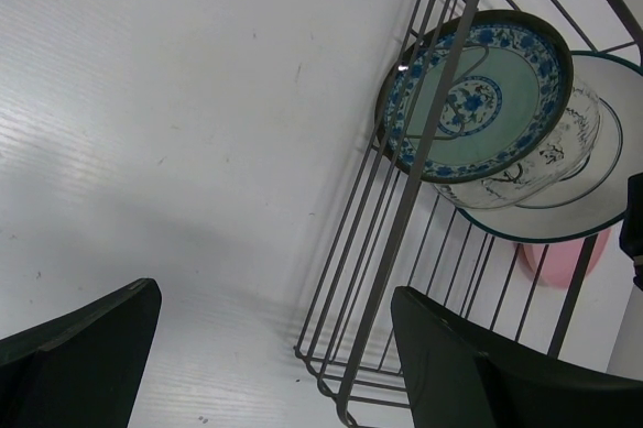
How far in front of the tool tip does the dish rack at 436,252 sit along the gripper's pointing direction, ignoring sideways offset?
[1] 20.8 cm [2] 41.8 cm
1
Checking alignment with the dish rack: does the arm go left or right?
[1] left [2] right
2
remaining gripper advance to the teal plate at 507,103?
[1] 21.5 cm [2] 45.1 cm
1
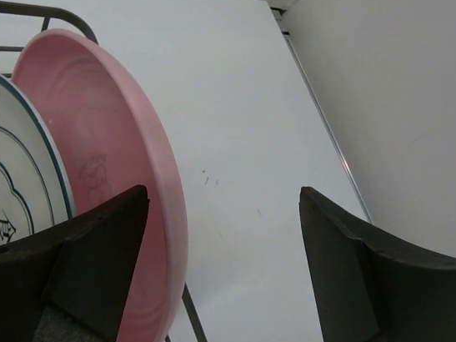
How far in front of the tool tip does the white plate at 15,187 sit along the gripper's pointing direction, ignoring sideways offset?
1.2 cm.
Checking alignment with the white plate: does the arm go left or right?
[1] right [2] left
2
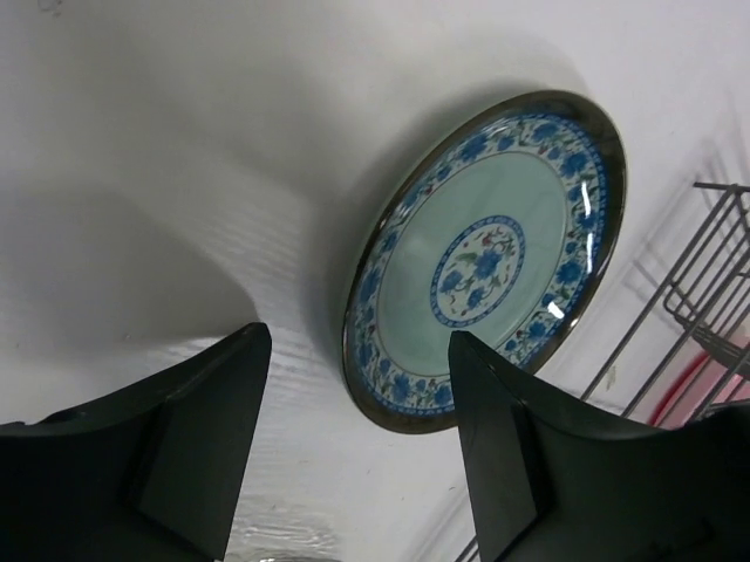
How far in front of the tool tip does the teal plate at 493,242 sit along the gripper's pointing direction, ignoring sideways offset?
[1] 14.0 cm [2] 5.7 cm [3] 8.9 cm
2
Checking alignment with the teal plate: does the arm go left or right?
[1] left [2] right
2
